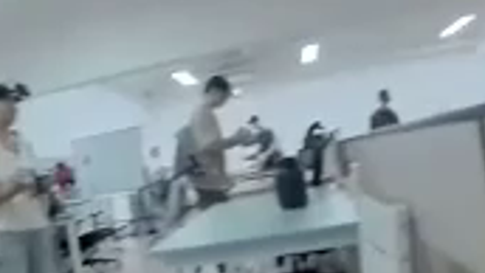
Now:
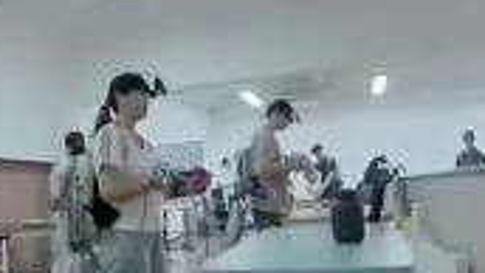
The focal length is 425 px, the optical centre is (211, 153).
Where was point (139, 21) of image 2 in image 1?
[61, 10]
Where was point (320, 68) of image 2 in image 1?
[248, 43]
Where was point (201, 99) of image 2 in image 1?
[134, 84]
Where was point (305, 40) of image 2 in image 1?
[233, 16]
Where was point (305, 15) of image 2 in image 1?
out of view
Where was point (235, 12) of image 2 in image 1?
out of view
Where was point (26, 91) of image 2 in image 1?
out of view
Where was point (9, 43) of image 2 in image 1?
out of view
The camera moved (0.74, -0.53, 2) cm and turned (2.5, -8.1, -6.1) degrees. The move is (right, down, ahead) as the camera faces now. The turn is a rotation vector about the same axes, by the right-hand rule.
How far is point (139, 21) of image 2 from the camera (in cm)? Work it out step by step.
Same point in image 1: (61, 10)
Lens distortion: too large to triangulate
Depth by eye ≈ 472.9 cm
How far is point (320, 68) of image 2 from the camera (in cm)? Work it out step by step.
Same point in image 1: (248, 43)
Lens distortion: small
With the camera's turn undone = (248, 43) rotated by (-2.5, 8.1, 6.1) degrees = (320, 68)
Parallax in x = 320 − 320 = 0 px, too small to triangulate
Depth by eye ≈ 404.9 cm
